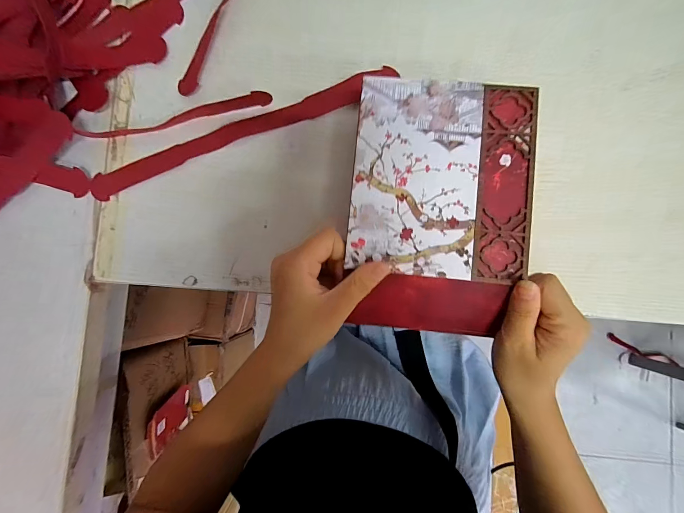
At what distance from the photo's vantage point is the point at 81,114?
1.020 ft

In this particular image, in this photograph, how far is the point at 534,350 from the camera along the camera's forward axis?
0.707 feet

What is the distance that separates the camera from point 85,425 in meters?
0.30

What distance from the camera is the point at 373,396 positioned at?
0.35 meters

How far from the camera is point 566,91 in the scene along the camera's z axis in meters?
0.29

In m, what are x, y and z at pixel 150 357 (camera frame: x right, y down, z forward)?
(-0.386, 0.205, 0.607)

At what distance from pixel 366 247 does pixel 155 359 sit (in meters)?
0.61

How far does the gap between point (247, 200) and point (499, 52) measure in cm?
28.0

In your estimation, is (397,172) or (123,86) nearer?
(397,172)

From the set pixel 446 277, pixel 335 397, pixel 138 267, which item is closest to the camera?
pixel 446 277

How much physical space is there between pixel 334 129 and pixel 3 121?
319mm

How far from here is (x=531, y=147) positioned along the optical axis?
22.4cm

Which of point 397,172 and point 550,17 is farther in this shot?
point 550,17

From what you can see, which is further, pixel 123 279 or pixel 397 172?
pixel 123 279

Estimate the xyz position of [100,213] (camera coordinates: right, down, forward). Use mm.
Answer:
(-238, -41, 299)

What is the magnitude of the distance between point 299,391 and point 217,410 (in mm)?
142

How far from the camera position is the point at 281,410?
36.7cm

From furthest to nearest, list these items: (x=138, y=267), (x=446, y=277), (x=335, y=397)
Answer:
1. (x=335, y=397)
2. (x=138, y=267)
3. (x=446, y=277)

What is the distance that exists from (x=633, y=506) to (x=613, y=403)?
0.995ft

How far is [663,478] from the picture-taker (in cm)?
90.7

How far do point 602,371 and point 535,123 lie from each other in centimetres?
105.9

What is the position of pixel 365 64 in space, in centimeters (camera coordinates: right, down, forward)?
(2.3, -18.8, 30.1)

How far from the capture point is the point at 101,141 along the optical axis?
0.30m
